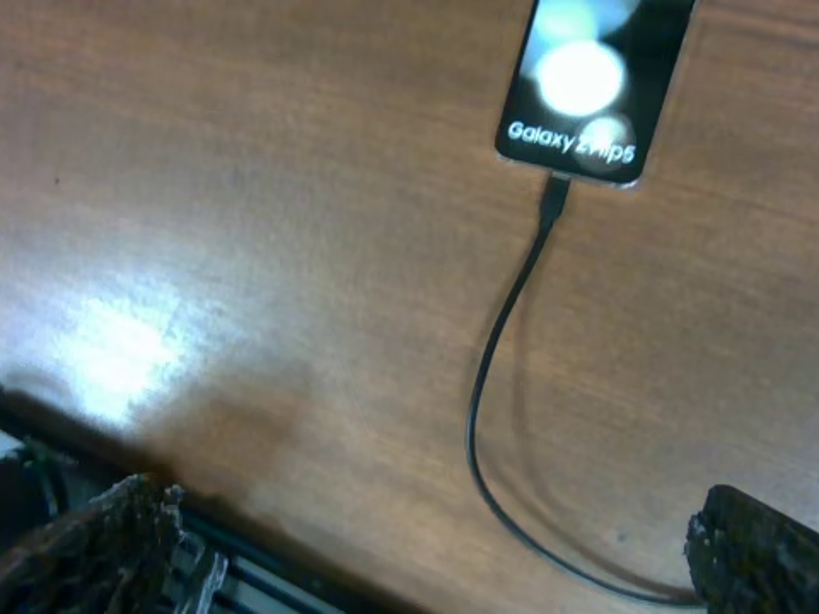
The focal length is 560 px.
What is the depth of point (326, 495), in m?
0.312
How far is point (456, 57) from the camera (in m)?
0.281
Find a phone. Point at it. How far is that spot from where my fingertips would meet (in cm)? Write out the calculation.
Where the fingertips would meet: at (437, 509), depth ≈ 9.5 cm
Phone: at (601, 43), depth ≈ 25.4 cm
Ahead = object depth - fingertip depth = 25.4 - 9.5 = 15.9 cm
Right of the fingertips ≈ 7.5 cm
Down from the fingertips ≈ -15.6 cm
Total distance = sqrt(ahead^2 + right^2 + down^2) = sqrt(15.9^2 + 7.5^2 + (-15.6)^2) = 23.5 cm
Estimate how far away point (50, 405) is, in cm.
37.4
